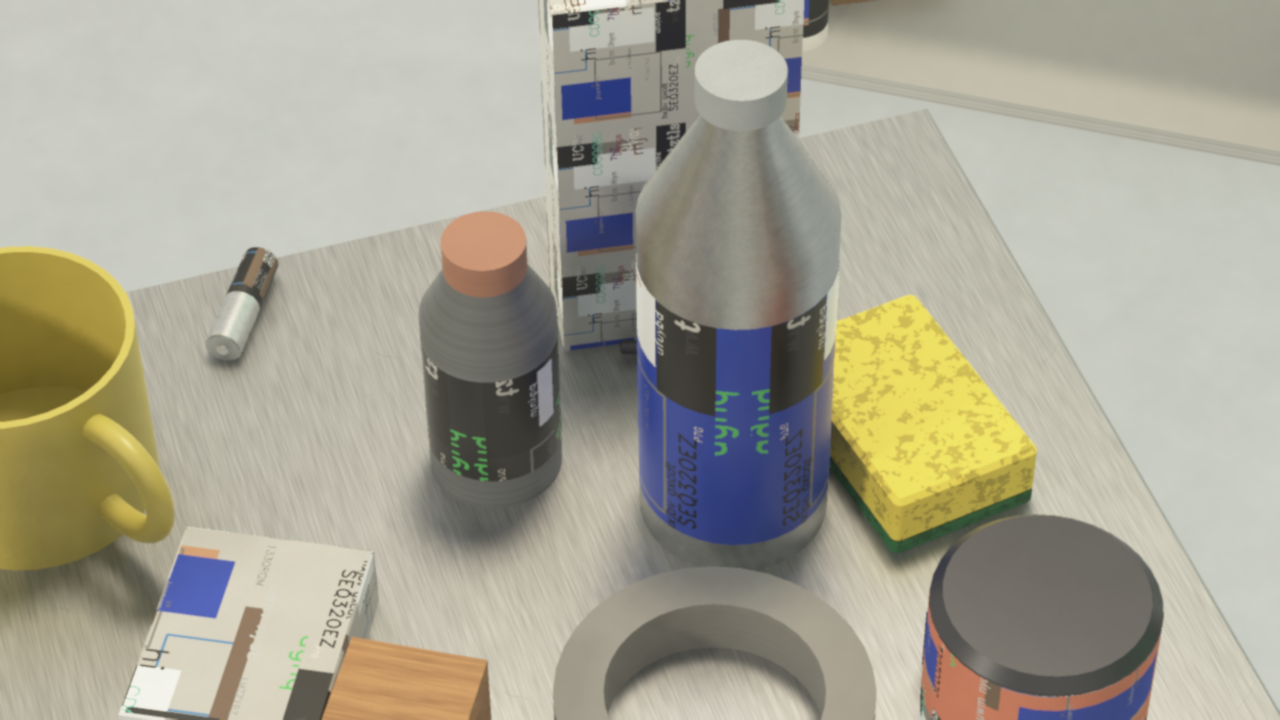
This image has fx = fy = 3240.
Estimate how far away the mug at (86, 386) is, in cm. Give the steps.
Actual size: about 10.8 cm
Edge pixels: (86, 555), (87, 259)
Size in the image = sqrt((87 - 86)^2 + (555 - 259)^2) = 296 px
Distance from the camera = focal length * actual size / size in the image = 3240 * 10.8 / 296 = 118.2 cm
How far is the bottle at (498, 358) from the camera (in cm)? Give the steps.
Actual size: about 4.9 cm
Edge pixels: (422, 362), (558, 356)
Size in the image = sqrt((558 - 422)^2 + (362 - 356)^2) = 136 px
Distance from the camera = focal length * actual size / size in the image = 3240 * 4.9 / 136 = 116.7 cm
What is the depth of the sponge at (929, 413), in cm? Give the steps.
Actual size: about 6.5 cm
Edge pixels: (839, 480), (979, 376)
Size in the image = sqrt((979 - 839)^2 + (480 - 376)^2) = 174 px
Distance from the camera = focal length * actual size / size in the image = 3240 * 6.5 / 174 = 121.0 cm
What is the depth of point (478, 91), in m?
2.79
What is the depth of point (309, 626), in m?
1.12
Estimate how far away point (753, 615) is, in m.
1.13
